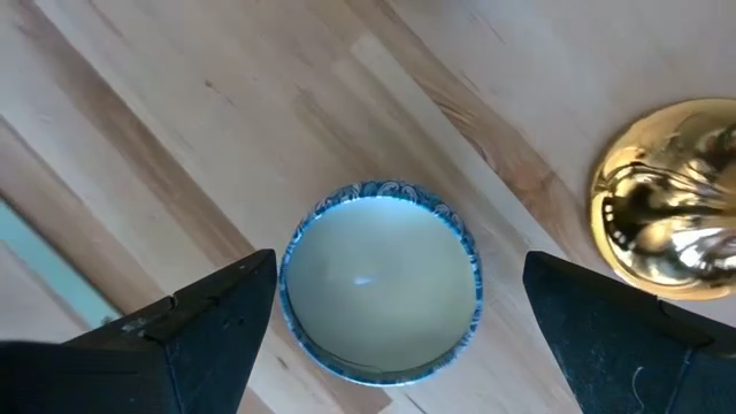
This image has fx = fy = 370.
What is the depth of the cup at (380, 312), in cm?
10.9
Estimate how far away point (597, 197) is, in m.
0.12
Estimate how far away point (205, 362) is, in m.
0.07
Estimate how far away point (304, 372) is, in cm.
15.2
